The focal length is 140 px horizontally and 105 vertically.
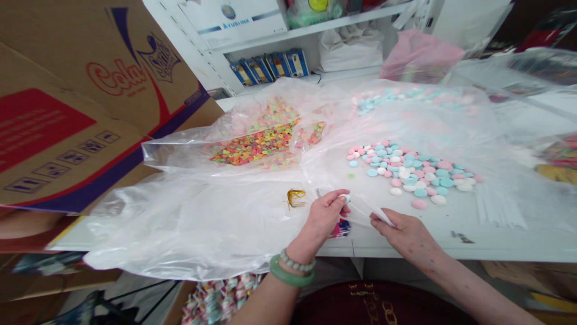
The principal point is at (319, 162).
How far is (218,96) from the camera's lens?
1213mm

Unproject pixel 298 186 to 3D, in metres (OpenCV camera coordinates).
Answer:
(-0.058, 0.089, 0.409)

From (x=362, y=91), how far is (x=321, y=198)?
0.48m

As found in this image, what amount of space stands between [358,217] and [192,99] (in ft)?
2.72

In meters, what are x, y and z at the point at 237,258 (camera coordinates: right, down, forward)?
(-0.168, 0.265, 0.300)

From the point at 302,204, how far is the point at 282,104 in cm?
44.8

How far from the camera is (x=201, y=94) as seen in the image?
2.076 ft

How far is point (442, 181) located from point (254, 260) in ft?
1.55

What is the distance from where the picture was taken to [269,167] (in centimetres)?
46.3

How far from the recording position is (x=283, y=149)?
51.6cm

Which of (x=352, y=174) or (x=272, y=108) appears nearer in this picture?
(x=352, y=174)

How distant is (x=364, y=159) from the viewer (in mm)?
439

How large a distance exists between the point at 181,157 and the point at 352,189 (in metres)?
0.55

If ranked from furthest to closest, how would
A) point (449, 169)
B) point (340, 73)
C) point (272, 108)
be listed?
point (340, 73) → point (272, 108) → point (449, 169)

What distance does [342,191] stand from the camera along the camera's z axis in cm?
30.3

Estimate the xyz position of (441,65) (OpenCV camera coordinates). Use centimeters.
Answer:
(49.5, -52.3, 58.4)

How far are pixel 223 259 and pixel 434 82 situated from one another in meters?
1.11

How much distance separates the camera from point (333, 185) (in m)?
0.38

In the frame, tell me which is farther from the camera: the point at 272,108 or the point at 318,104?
the point at 272,108

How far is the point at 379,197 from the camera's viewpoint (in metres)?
0.35

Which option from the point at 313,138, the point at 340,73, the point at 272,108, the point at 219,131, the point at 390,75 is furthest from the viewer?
the point at 340,73

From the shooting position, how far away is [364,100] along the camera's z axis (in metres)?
0.50

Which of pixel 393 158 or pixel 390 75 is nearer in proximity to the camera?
pixel 393 158
